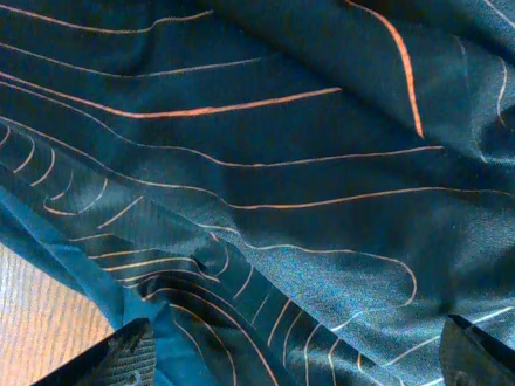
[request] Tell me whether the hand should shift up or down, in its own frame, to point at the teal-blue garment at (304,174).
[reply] up
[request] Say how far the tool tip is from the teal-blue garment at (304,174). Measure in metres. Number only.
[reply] 0.044
